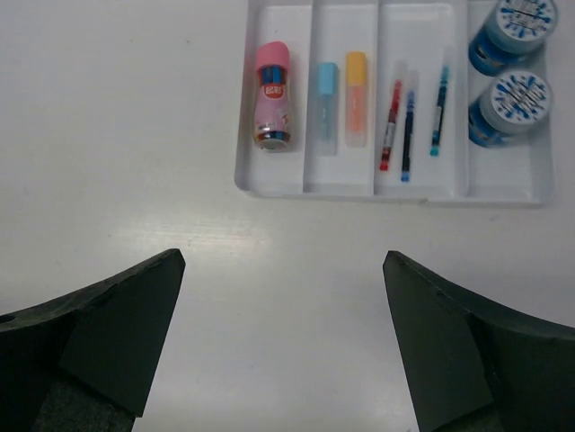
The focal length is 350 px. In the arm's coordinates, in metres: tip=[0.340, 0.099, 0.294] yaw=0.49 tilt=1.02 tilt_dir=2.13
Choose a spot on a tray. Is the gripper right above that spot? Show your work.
Tray: at (393, 31)
Spot straight below the gripper: (315, 262)
Offset right in the image ≈ 0.099 m
Offset up in the image ≈ 0.286 m
Image right, in the arm's axes = (cos(yaw), sin(yaw)) = (cos(0.49), sin(0.49)) = (0.882, 0.471)
Image up, in the arm's axes = (-sin(yaw), cos(yaw)) = (-0.471, 0.882)
Move = offset right × image right + offset up × image up = 0.099 × (0.882, 0.471) + 0.286 × (-0.471, 0.882) = (-0.047, 0.299) m
Goal = tip + move = (0.340, 0.099) + (-0.047, 0.299) = (0.293, 0.398) m
Distance to move = √((-0.047)² + 0.299²) = 0.303 m
Lined up (within 0.02 m)? 0.303 ≥ 0.02, so no
